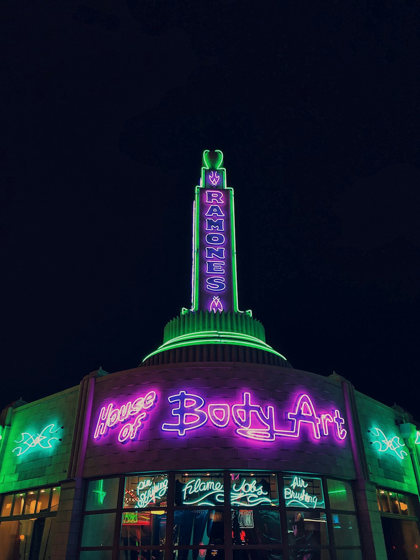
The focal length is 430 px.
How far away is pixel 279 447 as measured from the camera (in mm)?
15695

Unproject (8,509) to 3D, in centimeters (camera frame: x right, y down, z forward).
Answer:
(-925, 1051, 1984)

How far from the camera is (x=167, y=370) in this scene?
661 inches

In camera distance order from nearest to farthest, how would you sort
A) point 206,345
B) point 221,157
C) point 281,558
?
point 281,558 → point 206,345 → point 221,157

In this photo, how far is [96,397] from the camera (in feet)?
59.5

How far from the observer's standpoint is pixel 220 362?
16.7m

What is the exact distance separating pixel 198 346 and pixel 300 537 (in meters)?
8.11

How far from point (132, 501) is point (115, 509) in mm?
689

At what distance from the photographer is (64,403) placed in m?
19.6

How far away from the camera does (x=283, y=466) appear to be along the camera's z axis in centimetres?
1542

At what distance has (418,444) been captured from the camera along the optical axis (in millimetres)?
22609

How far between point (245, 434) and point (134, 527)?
4907 millimetres

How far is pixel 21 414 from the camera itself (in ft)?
71.5

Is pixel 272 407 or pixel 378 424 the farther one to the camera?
pixel 378 424

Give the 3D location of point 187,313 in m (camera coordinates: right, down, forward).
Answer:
(-1.12, 1.67, 21.52)

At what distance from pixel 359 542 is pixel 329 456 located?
3.50 m

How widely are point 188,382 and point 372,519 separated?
29.9 feet

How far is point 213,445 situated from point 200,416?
3.66 feet

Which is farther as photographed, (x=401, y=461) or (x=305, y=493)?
(x=401, y=461)

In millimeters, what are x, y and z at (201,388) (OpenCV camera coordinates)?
(-324, 4075, 16281)

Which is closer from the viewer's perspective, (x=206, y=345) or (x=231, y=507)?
(x=231, y=507)

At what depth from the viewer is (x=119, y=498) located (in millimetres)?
15430

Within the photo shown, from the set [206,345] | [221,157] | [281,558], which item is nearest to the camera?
[281,558]
